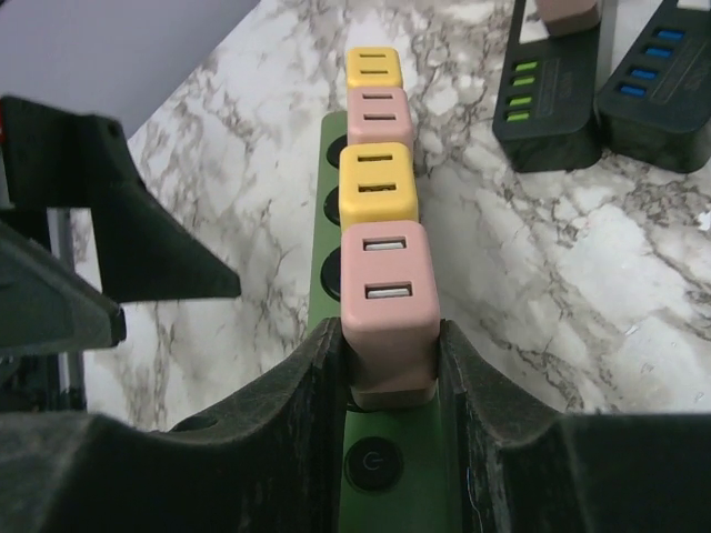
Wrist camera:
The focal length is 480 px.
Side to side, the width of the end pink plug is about 26 mm.
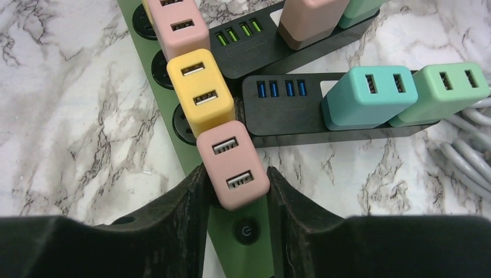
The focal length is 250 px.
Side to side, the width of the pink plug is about 25 mm.
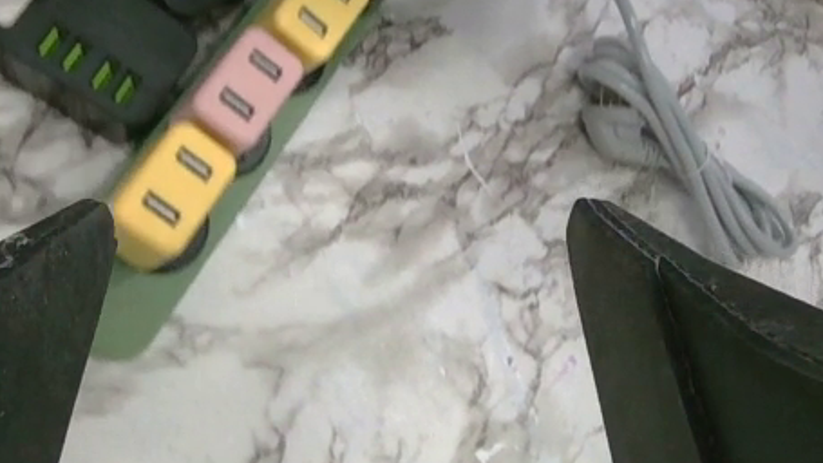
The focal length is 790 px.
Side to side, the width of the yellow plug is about 29 mm.
